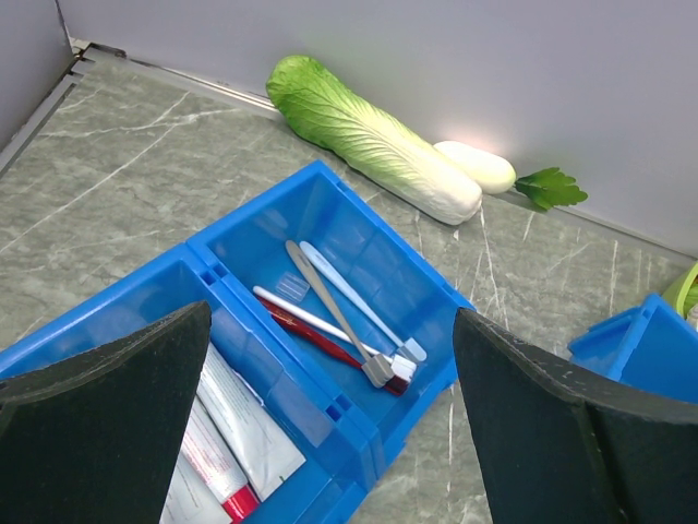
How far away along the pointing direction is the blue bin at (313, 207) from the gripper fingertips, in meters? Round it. roughly 0.24 metres
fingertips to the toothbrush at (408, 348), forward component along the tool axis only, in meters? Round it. roughly 0.13 metres
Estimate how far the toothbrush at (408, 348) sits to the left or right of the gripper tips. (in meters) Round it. right by 0.07 metres
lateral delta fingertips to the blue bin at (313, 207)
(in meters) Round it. left by 0.03 metres
